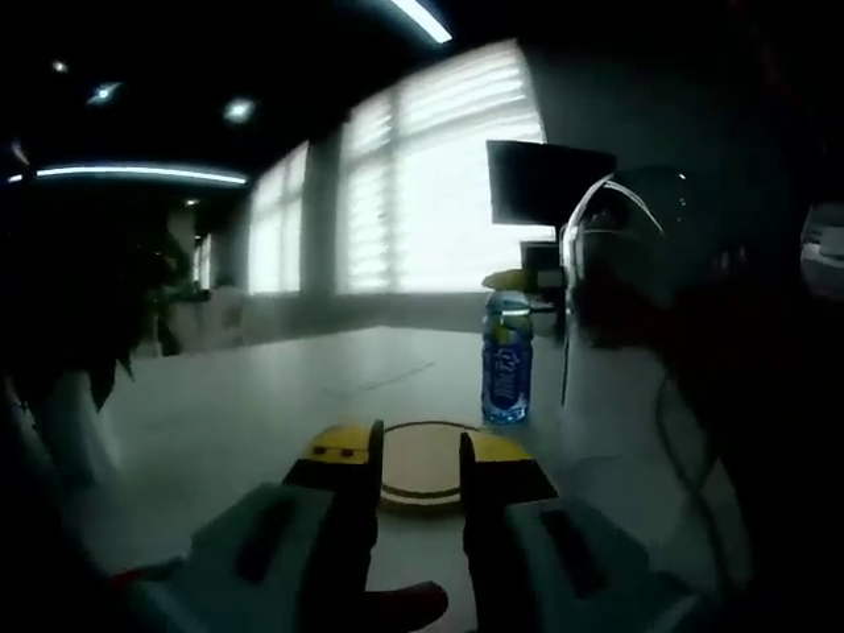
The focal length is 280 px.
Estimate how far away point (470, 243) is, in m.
1.629
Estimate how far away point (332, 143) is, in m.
2.370
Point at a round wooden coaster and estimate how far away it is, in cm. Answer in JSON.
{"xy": [420, 482], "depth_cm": 21.8}
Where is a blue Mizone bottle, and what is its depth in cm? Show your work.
Position in the image: (508, 326)
Edge pixels: (482, 356), (531, 357)
Apparent span = √((531 − 482)² + (357 − 356)²) = 49 px
Real span ≈ 6.6 cm
Distance = focal length × real span ÷ apparent span = 280 × 6.6 ÷ 49 = 37.7 cm
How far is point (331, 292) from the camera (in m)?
2.330
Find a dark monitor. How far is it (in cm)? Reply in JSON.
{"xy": [537, 181], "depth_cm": 101.9}
